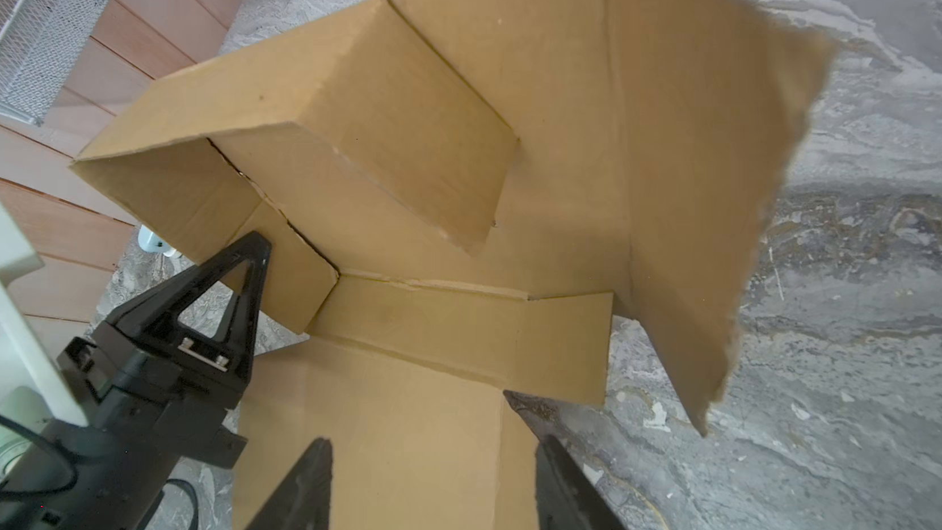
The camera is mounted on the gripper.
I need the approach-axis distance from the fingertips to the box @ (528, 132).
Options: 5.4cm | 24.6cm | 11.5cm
5.4cm
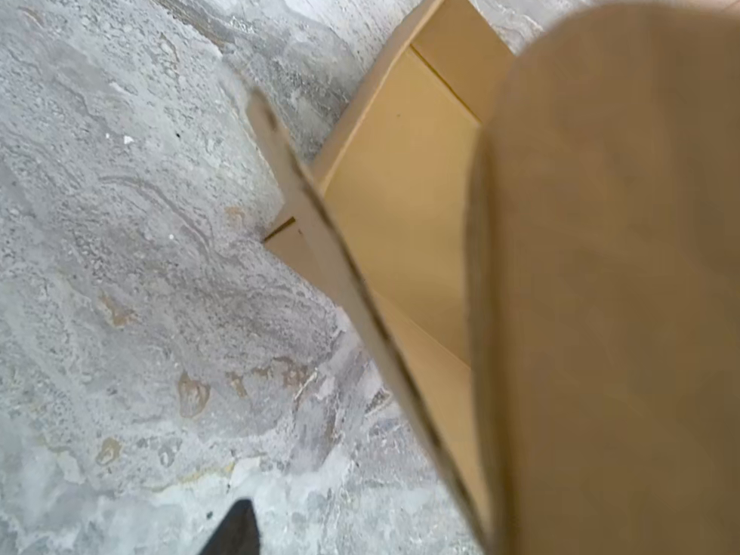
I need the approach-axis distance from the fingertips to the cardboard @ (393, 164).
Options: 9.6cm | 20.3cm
20.3cm
